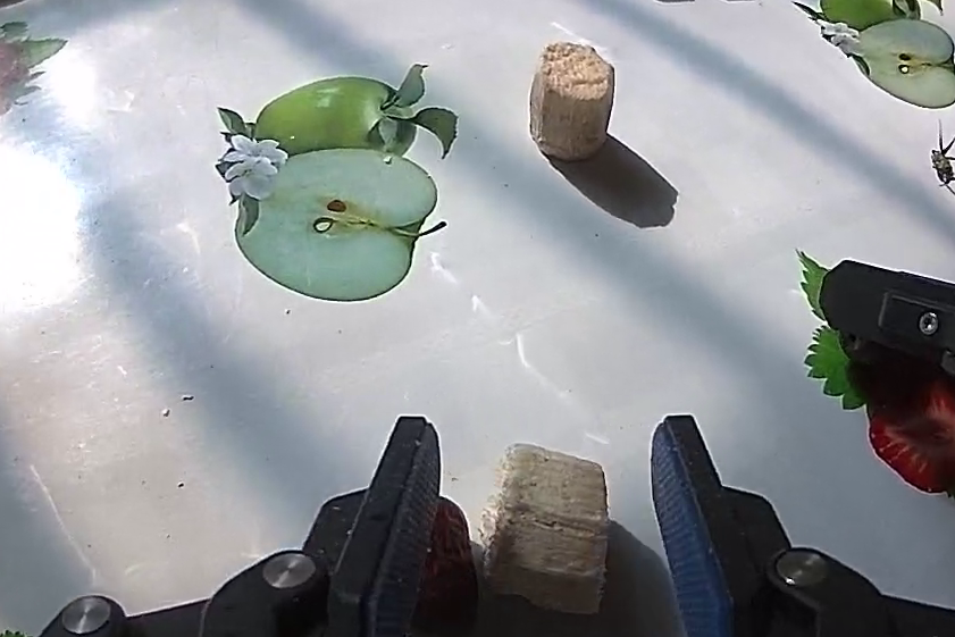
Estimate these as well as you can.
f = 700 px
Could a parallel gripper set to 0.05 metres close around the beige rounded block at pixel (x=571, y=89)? yes
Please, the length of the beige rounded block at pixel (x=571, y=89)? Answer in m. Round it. 0.04 metres
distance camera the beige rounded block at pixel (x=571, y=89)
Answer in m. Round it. 0.20 metres
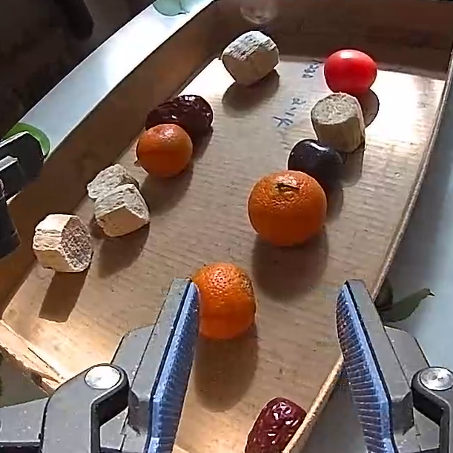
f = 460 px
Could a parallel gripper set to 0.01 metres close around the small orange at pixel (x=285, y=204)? no
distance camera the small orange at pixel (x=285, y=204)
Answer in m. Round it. 0.20 metres
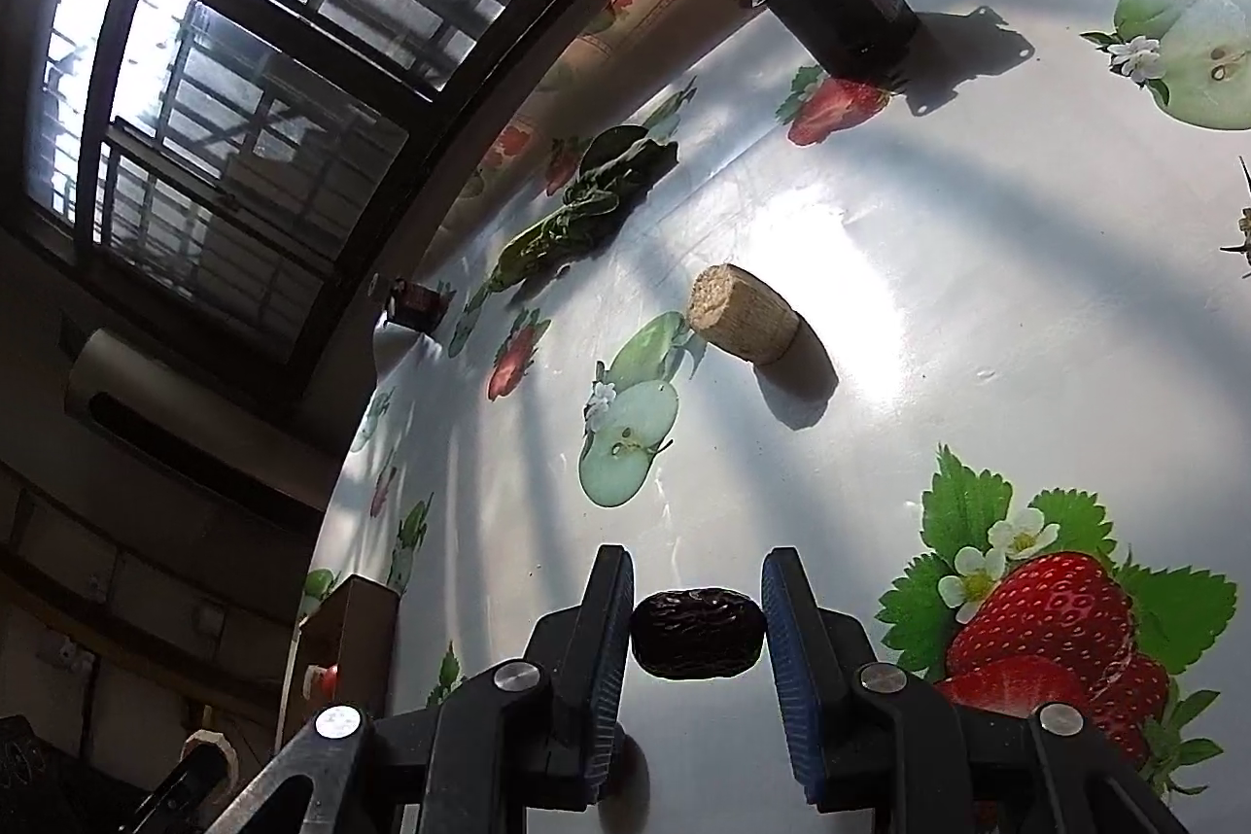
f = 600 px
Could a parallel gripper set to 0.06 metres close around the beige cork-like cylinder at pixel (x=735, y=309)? yes
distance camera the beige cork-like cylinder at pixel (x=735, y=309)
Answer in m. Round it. 0.18 metres
